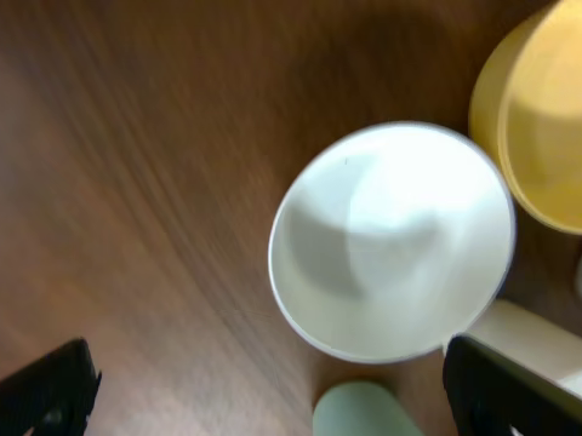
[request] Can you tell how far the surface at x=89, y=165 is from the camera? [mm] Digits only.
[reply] 200
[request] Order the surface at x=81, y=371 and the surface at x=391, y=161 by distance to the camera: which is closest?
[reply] surface at x=81, y=371
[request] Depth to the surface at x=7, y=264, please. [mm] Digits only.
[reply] 209
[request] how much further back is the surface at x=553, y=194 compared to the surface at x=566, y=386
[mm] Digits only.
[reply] 39
